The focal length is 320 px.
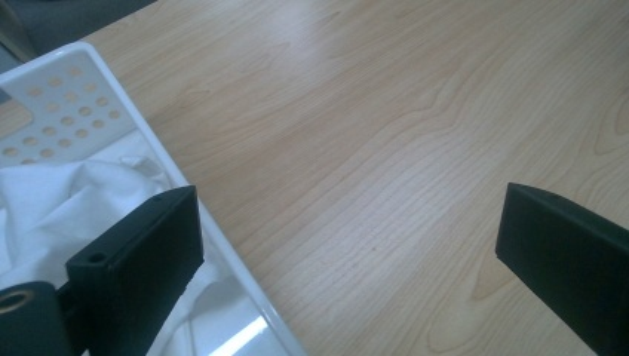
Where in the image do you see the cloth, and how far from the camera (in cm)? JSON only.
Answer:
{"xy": [67, 200], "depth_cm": 19.2}

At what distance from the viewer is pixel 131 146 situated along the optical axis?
0.941 feet

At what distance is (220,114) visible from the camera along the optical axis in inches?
11.73

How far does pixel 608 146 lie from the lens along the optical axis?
0.808 ft

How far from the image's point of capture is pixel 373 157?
260 mm

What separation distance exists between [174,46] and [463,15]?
31.3 centimetres

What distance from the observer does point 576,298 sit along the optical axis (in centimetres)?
6.9

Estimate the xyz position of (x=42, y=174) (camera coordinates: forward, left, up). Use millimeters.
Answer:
(195, 167, 2)

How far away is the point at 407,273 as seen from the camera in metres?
0.214

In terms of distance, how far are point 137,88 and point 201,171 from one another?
134 mm

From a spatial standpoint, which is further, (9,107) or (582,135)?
(582,135)

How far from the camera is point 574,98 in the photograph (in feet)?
0.890

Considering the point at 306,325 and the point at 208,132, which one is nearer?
the point at 306,325

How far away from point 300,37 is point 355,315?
0.276 metres

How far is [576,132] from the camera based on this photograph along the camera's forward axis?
0.255m

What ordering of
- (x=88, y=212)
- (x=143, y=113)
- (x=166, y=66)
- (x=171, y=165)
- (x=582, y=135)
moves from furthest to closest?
(x=166, y=66) → (x=143, y=113) → (x=582, y=135) → (x=88, y=212) → (x=171, y=165)

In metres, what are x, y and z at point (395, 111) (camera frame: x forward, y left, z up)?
(0.281, -0.070, 0.058)

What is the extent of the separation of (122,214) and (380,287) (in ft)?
0.589
